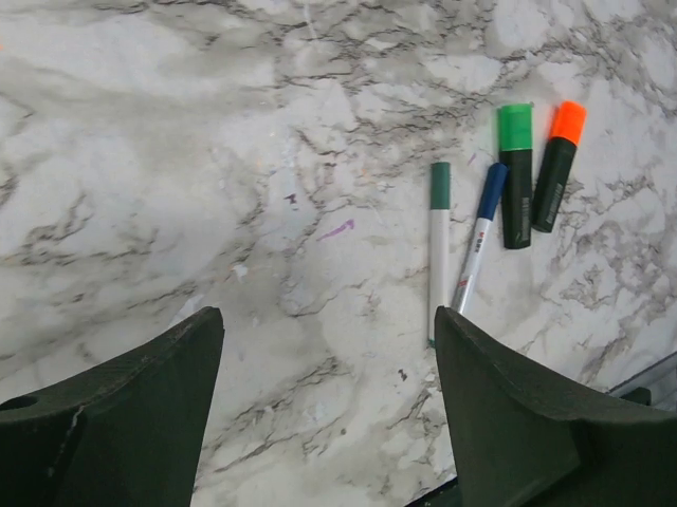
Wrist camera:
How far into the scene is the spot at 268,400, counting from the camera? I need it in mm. About 244 mm.
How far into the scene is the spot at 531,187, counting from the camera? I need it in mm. About 337 mm.
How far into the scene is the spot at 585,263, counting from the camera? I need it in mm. About 413 mm.
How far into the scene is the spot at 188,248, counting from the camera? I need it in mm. About 217 mm.
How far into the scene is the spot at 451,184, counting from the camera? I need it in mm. About 310 mm.
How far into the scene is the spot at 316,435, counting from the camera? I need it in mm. About 263 mm.
